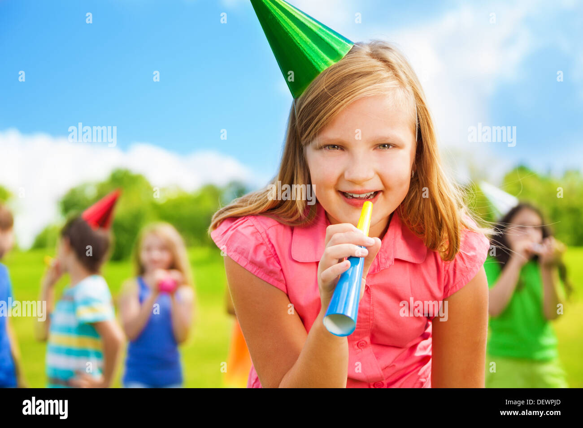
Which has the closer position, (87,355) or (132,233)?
(87,355)

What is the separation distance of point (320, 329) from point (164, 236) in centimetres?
268

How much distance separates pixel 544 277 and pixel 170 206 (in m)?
9.99

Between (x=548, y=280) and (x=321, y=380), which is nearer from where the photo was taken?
(x=321, y=380)

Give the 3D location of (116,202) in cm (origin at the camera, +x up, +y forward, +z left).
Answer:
(7, 351, 108)

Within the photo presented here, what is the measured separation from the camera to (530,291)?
3.09m

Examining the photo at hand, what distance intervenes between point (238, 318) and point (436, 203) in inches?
23.1

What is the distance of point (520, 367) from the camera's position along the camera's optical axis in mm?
2869

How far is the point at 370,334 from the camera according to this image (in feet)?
4.79

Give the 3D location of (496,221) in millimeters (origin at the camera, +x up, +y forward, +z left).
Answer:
(-41, 3150, -1135)

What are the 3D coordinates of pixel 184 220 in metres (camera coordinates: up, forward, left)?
(-0.15, 12.11, 2.28)

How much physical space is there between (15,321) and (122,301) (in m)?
7.60

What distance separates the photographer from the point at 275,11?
1309 millimetres

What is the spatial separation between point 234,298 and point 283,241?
196 mm

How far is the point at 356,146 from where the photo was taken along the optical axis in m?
1.30

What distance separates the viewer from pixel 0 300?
9.59 ft

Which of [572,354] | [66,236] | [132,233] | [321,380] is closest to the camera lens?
[321,380]

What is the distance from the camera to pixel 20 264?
35.1 feet

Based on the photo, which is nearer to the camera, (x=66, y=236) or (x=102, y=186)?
(x=66, y=236)

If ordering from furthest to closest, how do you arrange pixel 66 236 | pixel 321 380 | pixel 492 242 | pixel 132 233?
pixel 132 233 → pixel 66 236 → pixel 492 242 → pixel 321 380

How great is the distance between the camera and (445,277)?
4.75 feet

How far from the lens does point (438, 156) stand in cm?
147
